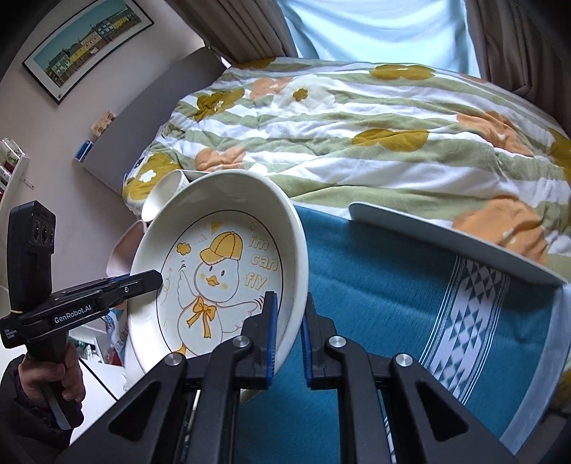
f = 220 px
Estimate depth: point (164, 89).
roughly 0.863 m
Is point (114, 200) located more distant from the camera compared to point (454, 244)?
yes
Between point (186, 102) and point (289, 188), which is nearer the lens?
point (289, 188)
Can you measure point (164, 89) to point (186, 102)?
roughly 0.264 m
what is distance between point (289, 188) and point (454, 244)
roughly 0.401 m
